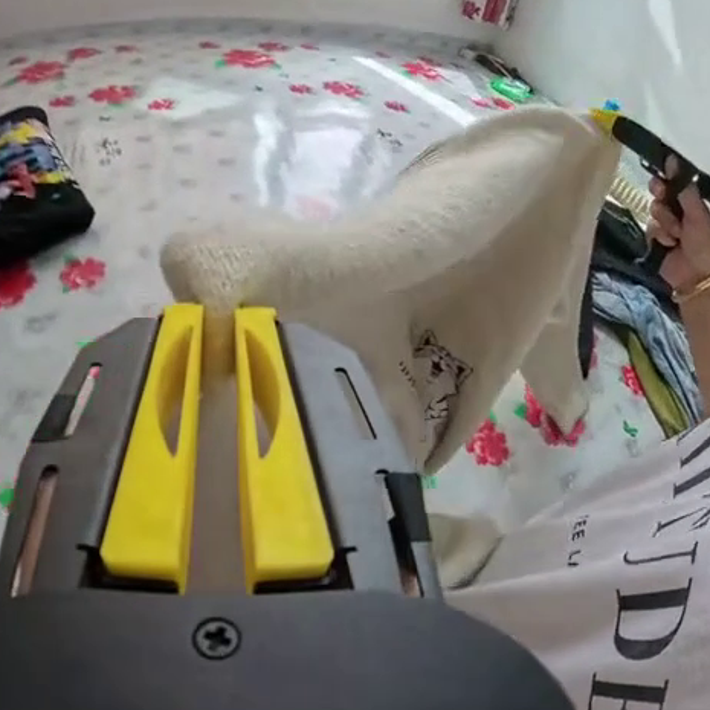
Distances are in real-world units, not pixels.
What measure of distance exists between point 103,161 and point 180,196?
245 millimetres

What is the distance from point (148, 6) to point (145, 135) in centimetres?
97.8

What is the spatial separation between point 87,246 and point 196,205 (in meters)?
0.238

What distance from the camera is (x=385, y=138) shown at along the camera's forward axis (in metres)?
1.145

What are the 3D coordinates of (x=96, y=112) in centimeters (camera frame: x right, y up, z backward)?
(-68.5, 68.0, -91.3)

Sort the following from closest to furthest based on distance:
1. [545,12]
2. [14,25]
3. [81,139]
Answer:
[81,139], [14,25], [545,12]

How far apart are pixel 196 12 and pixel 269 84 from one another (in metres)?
0.691

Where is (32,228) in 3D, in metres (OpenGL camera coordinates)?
(-0.548, 0.216, -0.574)

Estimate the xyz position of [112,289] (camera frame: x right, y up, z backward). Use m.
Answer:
(-0.397, 0.106, -0.623)

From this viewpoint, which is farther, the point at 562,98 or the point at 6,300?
the point at 562,98

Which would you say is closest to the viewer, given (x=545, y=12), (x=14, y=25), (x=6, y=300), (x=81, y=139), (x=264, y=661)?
(x=264, y=661)

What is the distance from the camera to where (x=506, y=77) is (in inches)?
72.42

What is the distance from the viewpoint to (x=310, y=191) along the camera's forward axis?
2.972ft

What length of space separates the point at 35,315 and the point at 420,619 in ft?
2.357

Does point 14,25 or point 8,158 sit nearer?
point 8,158

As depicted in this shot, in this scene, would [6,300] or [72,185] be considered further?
[72,185]

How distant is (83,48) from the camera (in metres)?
1.136

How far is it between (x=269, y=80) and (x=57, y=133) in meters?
0.720

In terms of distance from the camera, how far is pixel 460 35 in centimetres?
189.1

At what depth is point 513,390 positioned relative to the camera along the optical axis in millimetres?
740

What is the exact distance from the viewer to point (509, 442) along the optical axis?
0.681 m

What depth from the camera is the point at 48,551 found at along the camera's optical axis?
53mm

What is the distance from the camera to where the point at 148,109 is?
96.9 cm
